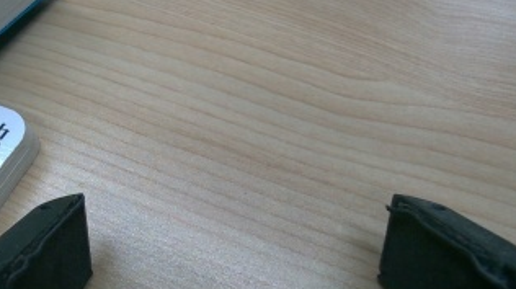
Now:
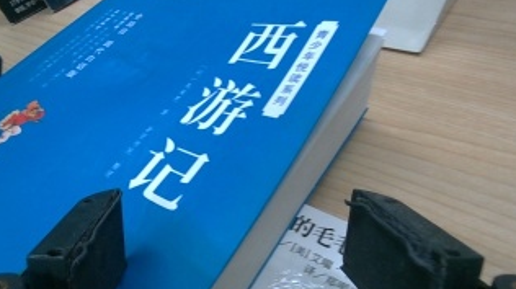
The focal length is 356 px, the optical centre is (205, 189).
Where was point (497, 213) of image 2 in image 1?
[159, 85]
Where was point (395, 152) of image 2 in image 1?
[81, 32]
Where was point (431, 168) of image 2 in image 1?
[112, 47]
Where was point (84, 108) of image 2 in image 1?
out of view
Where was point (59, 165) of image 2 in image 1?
out of view
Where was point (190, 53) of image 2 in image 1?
out of view
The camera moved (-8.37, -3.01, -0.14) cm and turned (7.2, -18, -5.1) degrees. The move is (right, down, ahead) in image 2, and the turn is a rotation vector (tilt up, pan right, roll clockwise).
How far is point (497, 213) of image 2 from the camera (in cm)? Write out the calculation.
Match in image 1: (159, 85)
Lens distortion: small
Corrected for the turn = (159, 85) rotated by (-7.2, 18, 5.1) degrees = (279, 133)
Disparity in x = 279 - 497 = -218 px
Pixels from centre = 279 - 205 = 74 px
Depth = (focal length * move right - pixels from centre * move ahead) / disparity = (356 * (-8.37) - 74 * (-0.14)) / (-218) = (-2979.72 - (-10.36)) / (-218) = -2969.36 / (-218) = 13.6 cm
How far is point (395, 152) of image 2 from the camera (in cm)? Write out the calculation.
Match in image 1: (81, 32)
Lens distortion: small
Corrected for the turn = (81, 32) rotated by (-7.2, 18, 5.1) degrees = (211, 85)
Disparity in x = 211 - 395 = -184 px
Pixels from centre = 211 - 205 = 6 px
Depth = (focal length * move right - pixels from centre * move ahead) / disparity = (356 * (-8.37) - 6 * (-0.14)) / (-184) = (-2979.72 - (-0.84)) / (-184) = -2978.88 / (-184) = 16.2 cm
